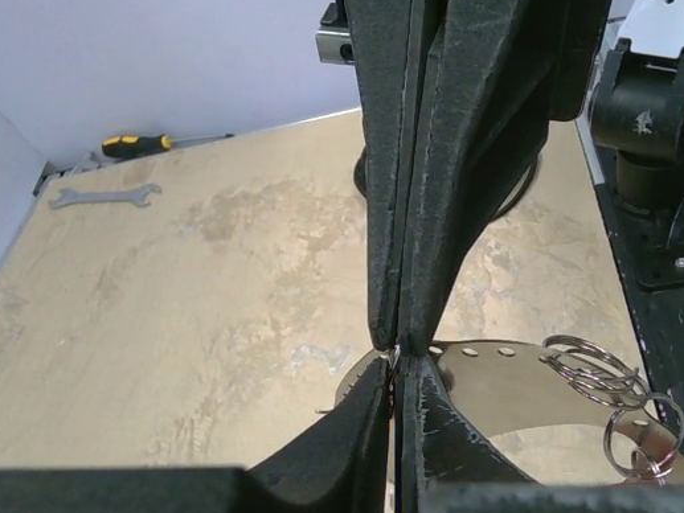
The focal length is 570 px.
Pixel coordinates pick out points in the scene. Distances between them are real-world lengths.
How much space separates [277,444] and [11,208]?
1.931 feet

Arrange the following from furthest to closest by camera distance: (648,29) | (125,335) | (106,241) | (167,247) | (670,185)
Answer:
(106,241) > (167,247) > (125,335) > (670,185) > (648,29)

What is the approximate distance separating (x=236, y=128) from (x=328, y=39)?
2.311ft

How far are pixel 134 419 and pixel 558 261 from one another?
40.4 centimetres

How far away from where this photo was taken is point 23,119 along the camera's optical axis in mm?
874

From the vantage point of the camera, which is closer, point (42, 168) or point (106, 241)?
point (106, 241)

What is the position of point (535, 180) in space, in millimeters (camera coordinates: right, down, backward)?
(192, -76, -545)

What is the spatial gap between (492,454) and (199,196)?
2.210ft

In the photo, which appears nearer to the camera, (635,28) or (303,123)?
(635,28)

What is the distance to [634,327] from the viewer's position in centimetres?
41.7

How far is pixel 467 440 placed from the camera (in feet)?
0.288

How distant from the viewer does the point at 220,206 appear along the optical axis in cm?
69.4

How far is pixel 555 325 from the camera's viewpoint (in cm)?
44.0

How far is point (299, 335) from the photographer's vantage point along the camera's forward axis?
1.742 ft

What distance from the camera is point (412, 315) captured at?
4.42 inches

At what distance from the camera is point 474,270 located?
1.650 feet

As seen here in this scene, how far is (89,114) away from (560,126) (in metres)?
0.639

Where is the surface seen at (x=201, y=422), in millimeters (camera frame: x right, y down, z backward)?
(-118, 143, -509)

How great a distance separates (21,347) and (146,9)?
407mm

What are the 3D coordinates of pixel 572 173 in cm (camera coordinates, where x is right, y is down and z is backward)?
(22.6, -8.2, -53.3)

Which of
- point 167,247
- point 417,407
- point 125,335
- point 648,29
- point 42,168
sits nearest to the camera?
point 417,407

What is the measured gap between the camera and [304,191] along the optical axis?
0.659m

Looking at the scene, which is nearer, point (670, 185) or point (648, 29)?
point (648, 29)
